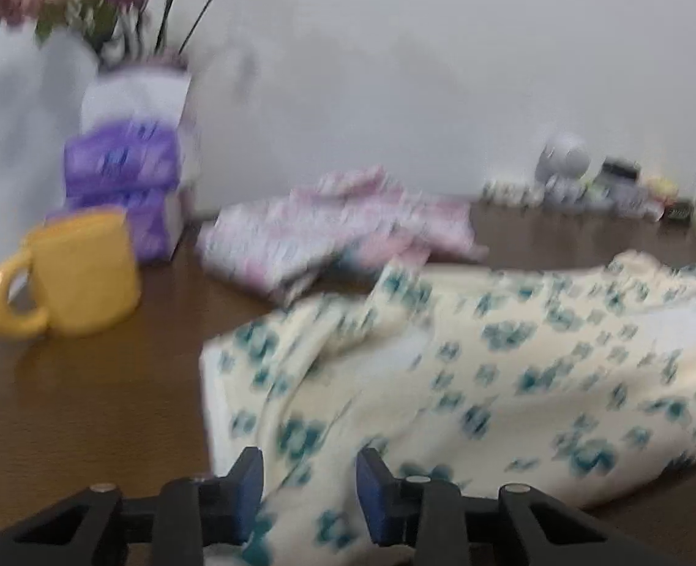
Which object has the greater depth, the point at (x=264, y=253) or the point at (x=236, y=10)? Return JSON. -> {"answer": "point at (x=236, y=10)"}
How far is the point at (x=526, y=154) located from the point at (x=382, y=497)? In cm, please. Return JSON. -> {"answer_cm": 80.6}
Between the point at (x=526, y=154) and the point at (x=58, y=43), which is at greater depth? Return JSON. -> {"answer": "point at (x=526, y=154)"}
